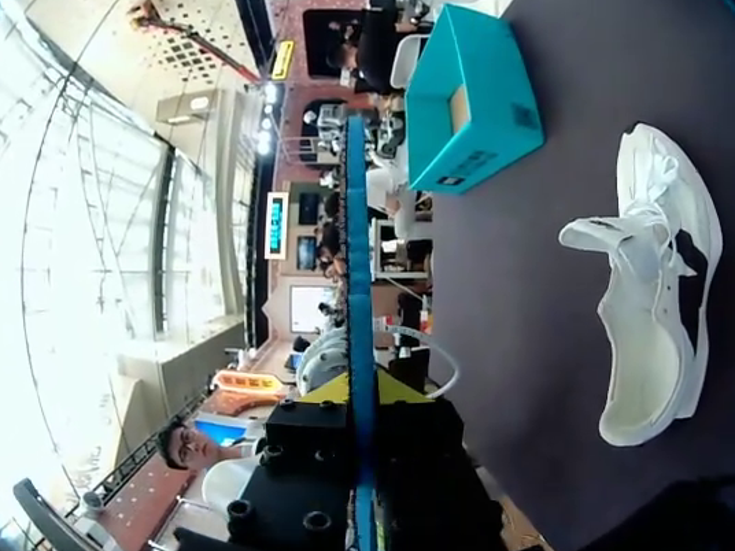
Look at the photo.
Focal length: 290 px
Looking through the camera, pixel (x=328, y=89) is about 5.58m away.
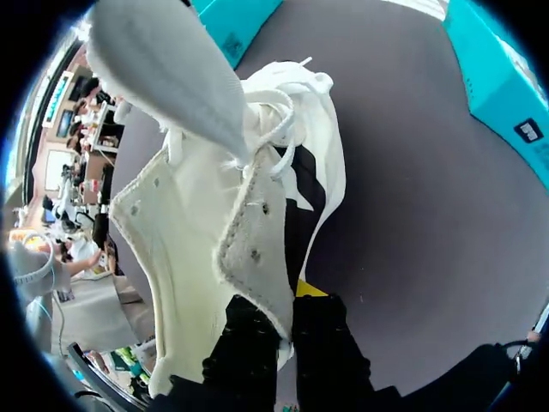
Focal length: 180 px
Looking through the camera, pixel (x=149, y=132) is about 0.35m away.
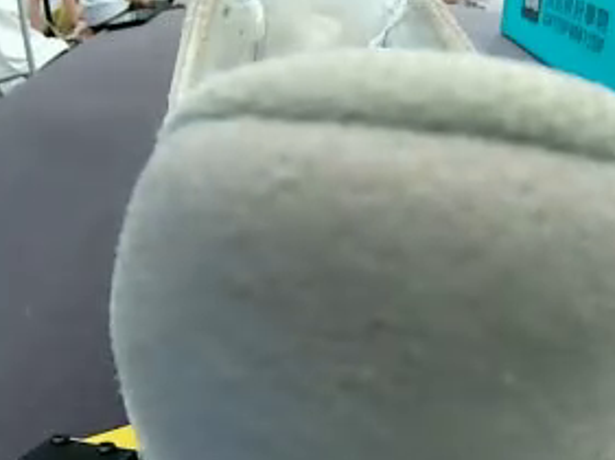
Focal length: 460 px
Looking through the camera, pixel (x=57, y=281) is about 0.19m away.
